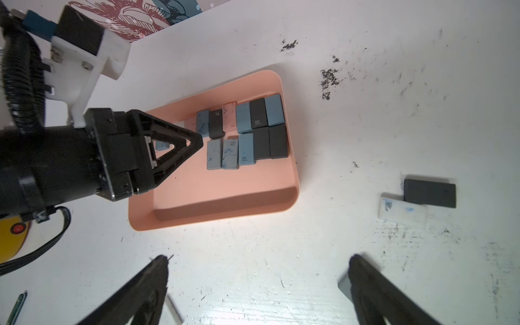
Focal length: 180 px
(1) Which side of the white eraser seen at (398, 211) do I nudge, left or right, so it ends up farther from the middle of the image? Answer in JSON.
Solution: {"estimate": "left"}
(2) After exchanging the two side halves of this picture, would the left half contain the black eraser seen at (423, 192)? Answer in JSON.
Solution: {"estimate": "yes"}
(3) Sliding the camera sideways to get the black eraser seen at (423, 192) out of the shot quickest, which way should it move, right or left? Answer in JSON.
Solution: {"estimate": "left"}
